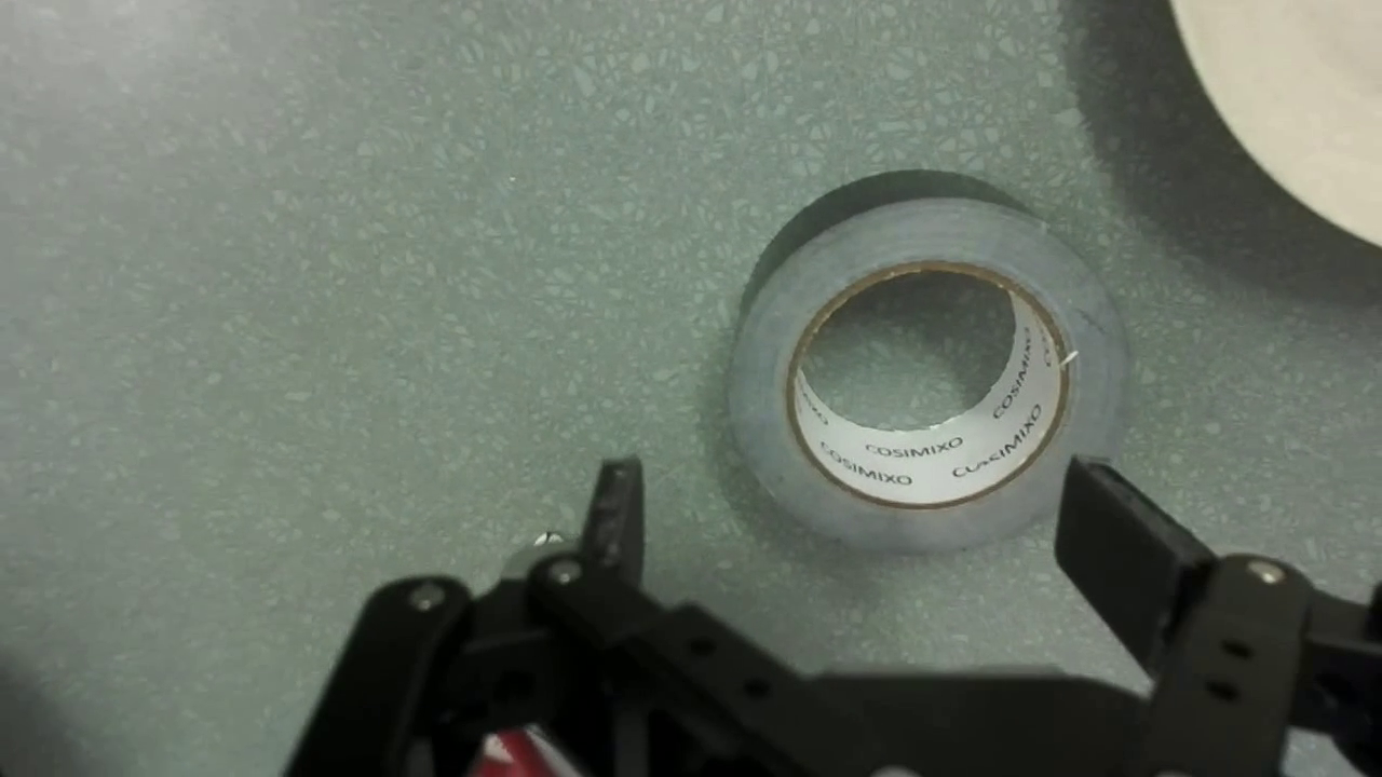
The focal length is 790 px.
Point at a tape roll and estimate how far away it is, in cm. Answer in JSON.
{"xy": [919, 489], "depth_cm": 26.4}
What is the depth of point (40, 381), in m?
0.34
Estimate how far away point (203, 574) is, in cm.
37.6
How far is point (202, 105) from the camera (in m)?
0.28
